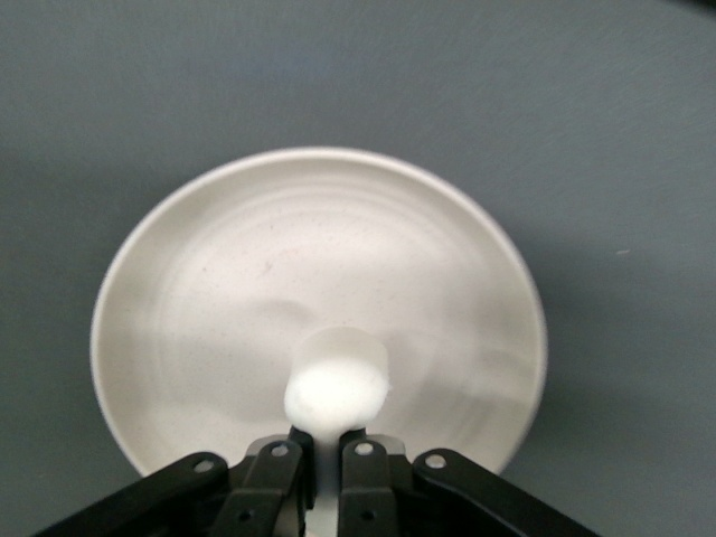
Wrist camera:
Please determine how far apart the surface at [235, 76] and the surface at [220, 397] are. Answer in a sentence. -> distance from the surface at [235, 76] to the surface at [220, 397] is roughly 5.8 inches
Find the real distance, not the image one, between the round cream plate at [314, 257] and the point at [336, 392]. Answer in a sentence. -> The point at [336, 392] lies at a distance from the round cream plate at [314, 257] of about 3.1 inches.
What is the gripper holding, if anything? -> It is holding a white object with a narrow stem and a rounded end, a bit like a spoon.
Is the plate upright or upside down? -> Upright
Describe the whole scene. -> A round, off-white plate sits on a plain grey surface. At the bottom of the view, black gripper jaws hold a white object with a rounded end over the plate.
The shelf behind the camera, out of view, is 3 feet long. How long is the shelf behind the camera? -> The shelf is 3 feet long.
Please tell me whether the surface at [329, 469] or the surface at [220, 397] is farther from the camera. Answer in a sentence. -> Ranking the surface at [329, 469] and the surface at [220, 397] by depth, the farther comes out as the surface at [220, 397].
From the camera, how far is the round cream plate at [314, 257]? Answer in a sentence. -> The picture puts the round cream plate at [314, 257] at a depth of 7.8 inches.
